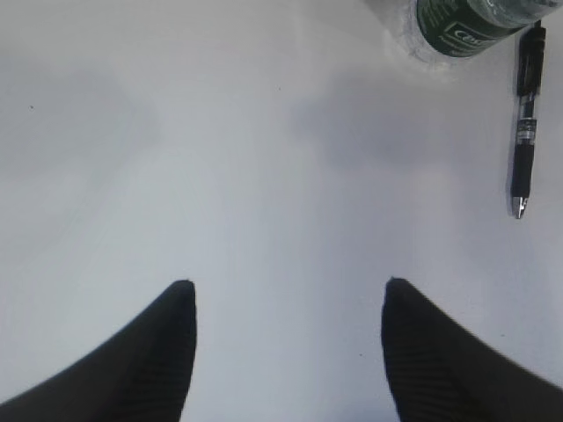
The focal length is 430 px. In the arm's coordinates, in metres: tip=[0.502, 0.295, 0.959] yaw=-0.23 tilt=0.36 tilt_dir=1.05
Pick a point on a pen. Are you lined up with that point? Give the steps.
Pen: at (532, 43)
Going straight down, the gripper lands at: (257, 237)
Gap right in the image ≈ 0.196 m
Gap up in the image ≈ 0.140 m
Image right, in the arm's axes = (cos(yaw), sin(yaw)) = (cos(-0.23), sin(-0.23)) = (0.974, -0.228)
Image up, in the arm's axes = (-sin(yaw), cos(yaw)) = (0.228, 0.974)
Move = gap right * image right + gap up * image up = 0.196 * (0.974, -0.228) + 0.140 * (0.228, 0.974) = (0.223, 0.092) m
New position = tip + move = (0.502, 0.295) + (0.223, 0.092) = (0.725, 0.387) m
Length of the move = sqrt(0.223^2 + 0.092^2) = 0.241 m
Lined up (within 0.02 m)? 0.241 >= 0.02, so no
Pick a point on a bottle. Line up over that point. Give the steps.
Bottle: at (449, 28)
Going straight down, the gripper lands at: (257, 237)
Gap right in the image ≈ 0.110 m
Gap up in the image ≈ 0.131 m
Image right, in the arm's axes = (cos(yaw), sin(yaw)) = (cos(-0.23), sin(-0.23)) = (0.974, -0.228)
Image up, in the arm's axes = (-sin(yaw), cos(yaw)) = (0.228, 0.974)
Move = gap right * image right + gap up * image up = 0.110 * (0.974, -0.228) + 0.131 * (0.228, 0.974) = (0.137, 0.103) m
New position = tip + move = (0.502, 0.295) + (0.137, 0.103) = (0.639, 0.398) m
Length of the move = sqrt(0.137^2 + 0.103^2) = 0.171 m
Lined up before the move (within 0.02 m)? 0.171 >= 0.02, so no
